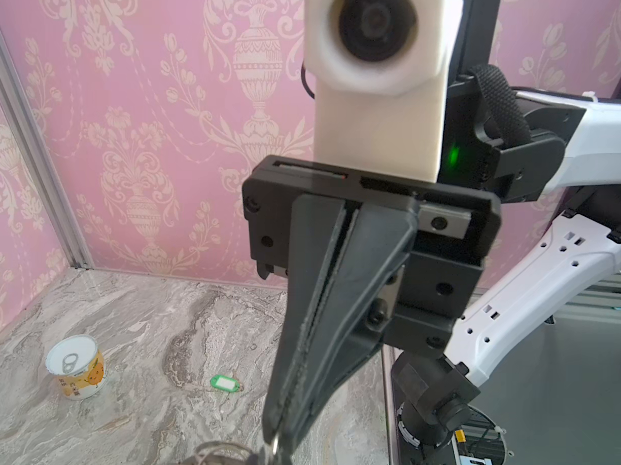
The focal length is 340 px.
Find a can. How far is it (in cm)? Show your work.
Location: (75, 359)
Endpoints: (63, 340), (92, 394)
Span in pixels = sqrt((92 - 63)^2 + (394 - 340)^2) = 61 px
True span: about 9.4 cm
Depth = focal length * true span / span in pixels = 340 * 9.4 / 61 = 52.4 cm
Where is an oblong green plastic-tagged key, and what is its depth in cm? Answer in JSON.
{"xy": [220, 382], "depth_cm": 55.9}
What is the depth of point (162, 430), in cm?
50.1
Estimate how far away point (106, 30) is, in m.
0.567
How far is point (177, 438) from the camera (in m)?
0.492
